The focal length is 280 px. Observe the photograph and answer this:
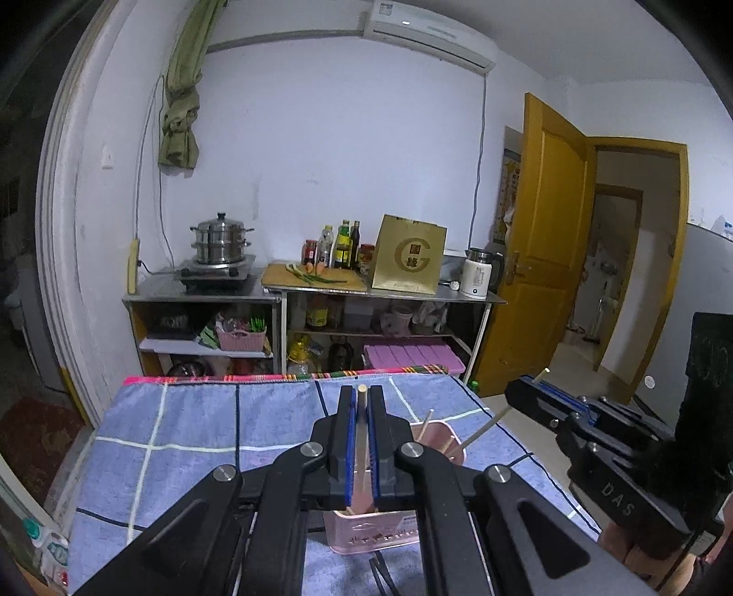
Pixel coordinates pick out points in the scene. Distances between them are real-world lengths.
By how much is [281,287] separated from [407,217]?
880 millimetres

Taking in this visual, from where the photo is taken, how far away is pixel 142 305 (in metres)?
1.01

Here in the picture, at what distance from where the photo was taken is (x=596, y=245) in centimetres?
263.4

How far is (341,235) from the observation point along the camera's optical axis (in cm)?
147.1

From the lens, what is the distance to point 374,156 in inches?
53.91

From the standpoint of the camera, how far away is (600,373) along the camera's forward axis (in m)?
2.21

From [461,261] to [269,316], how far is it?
1.02 metres

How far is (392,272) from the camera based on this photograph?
119.9cm

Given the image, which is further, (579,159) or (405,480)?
(579,159)

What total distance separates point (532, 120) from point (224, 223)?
1684 millimetres

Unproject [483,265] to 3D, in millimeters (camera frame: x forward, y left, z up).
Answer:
(1247, -572, 268)

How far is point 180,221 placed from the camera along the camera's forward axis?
1.25 meters

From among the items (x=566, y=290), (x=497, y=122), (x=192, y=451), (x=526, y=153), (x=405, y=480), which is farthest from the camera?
(x=566, y=290)

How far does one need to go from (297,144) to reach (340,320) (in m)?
1.01

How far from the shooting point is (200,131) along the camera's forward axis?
1.08m

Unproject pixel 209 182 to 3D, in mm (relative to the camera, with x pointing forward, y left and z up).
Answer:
(1223, 832, 748)

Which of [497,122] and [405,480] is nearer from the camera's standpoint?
[405,480]

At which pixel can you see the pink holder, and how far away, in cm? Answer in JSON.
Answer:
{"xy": [439, 435], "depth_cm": 31.7}
